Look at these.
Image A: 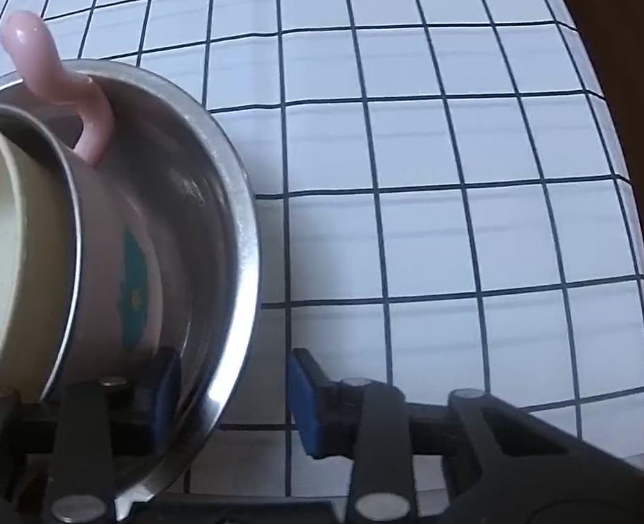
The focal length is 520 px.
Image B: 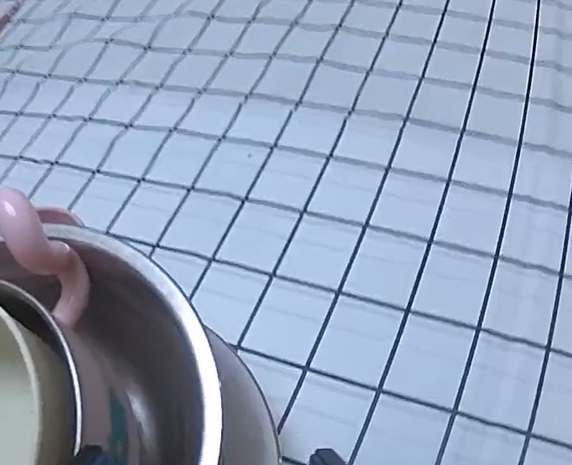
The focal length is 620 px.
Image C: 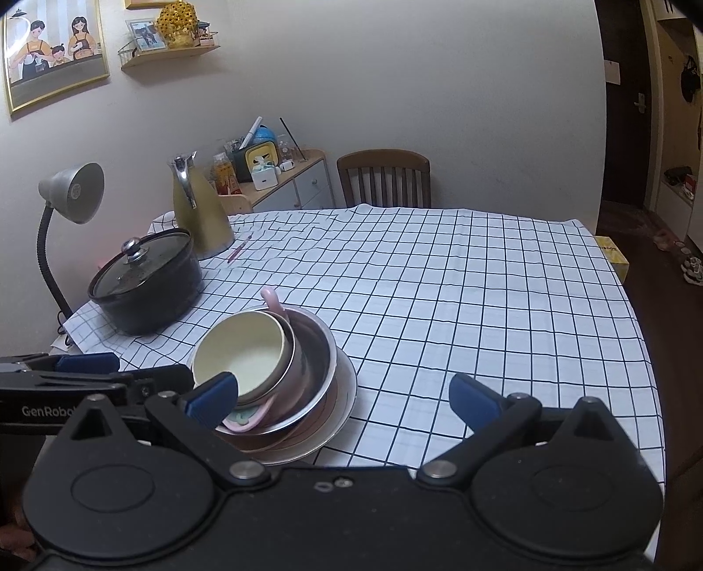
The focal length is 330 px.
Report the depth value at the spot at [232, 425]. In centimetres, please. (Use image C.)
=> 28.2
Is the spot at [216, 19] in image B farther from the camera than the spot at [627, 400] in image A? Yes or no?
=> yes
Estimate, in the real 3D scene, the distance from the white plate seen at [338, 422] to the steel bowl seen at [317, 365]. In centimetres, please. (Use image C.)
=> 6.6
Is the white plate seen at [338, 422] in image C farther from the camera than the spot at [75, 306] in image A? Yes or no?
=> yes
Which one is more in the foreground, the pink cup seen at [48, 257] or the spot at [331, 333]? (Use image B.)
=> pink cup seen at [48, 257]
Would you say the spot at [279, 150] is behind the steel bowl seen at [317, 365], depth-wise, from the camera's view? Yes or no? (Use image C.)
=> yes
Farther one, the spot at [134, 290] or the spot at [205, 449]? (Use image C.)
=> spot at [134, 290]
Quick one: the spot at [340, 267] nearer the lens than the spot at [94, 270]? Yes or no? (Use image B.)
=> no
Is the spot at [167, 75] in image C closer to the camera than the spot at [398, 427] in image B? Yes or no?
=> no
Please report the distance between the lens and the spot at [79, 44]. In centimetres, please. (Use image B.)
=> 53.2
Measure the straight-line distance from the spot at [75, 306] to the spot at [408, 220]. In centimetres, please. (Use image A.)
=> 14.5
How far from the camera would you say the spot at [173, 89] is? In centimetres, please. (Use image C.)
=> 97.2
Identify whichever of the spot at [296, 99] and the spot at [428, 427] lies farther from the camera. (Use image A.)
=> spot at [296, 99]
